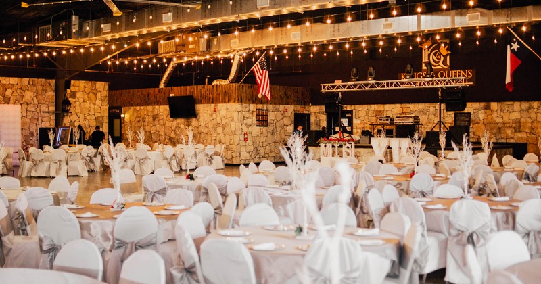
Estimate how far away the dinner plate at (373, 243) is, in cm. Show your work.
Edges: (358, 243), (385, 242)
Physical span ≈ 19.8 cm
Apparent span = √((385 - 358)² + (243 - 242)²) = 27 px
Focal length ≈ 620 px
Distance from the camera = focal length · physical span / apparent span = 620 · 19.8 / 27 = 454.7 cm
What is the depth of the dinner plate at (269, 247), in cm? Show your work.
Edges: (250, 247), (284, 247)
Physical span ≈ 24.5 cm
Apparent span = 284 - 250 = 34 px
Distance from the camera = focal length · physical span / apparent span = 620 · 24.5 / 34 = 446.8 cm
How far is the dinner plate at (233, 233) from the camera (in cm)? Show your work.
Edges: (217, 233), (249, 233)
Physical span ≈ 25.5 cm
Apparent span = 249 - 217 = 32 px
Distance from the camera = focal length · physical span / apparent span = 620 · 25.5 / 32 = 494.1 cm
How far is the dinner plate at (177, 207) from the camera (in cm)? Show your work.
Edges: (165, 207), (186, 207)
Physical span ≈ 22.3 cm
Apparent span = 186 - 165 = 21 px
Distance from the camera = focal length · physical span / apparent span = 620 · 22.3 / 21 = 658.4 cm
